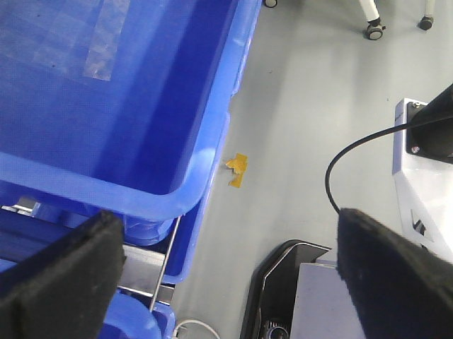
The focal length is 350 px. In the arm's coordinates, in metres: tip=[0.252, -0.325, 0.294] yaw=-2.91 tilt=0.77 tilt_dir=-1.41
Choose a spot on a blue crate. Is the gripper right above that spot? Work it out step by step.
Blue crate: at (141, 106)
Where the gripper would land: (187, 302)
Error right in the image ≈ -0.076 m
Error up in the image ≈ 0.196 m
Image right, in the arm's axes = (cos(yaw), sin(yaw)) = (cos(-2.91), sin(-2.91)) = (-0.973, -0.230)
Image up, in the arm's axes = (-sin(yaw), cos(yaw)) = (0.230, -0.973)
Move = error right * image right + error up * image up = -0.076 * (-0.973, -0.230) + 0.196 * (0.230, -0.973) = (0.119, -0.173) m
New position = tip + move = (0.252, -0.325) + (0.119, -0.173) = (0.371, -0.498) m
Length of the move = sqrt(0.119^2 + (-0.173)^2) = 0.210 m
Lined up (within 0.02 m)? 0.210 >= 0.02, so no
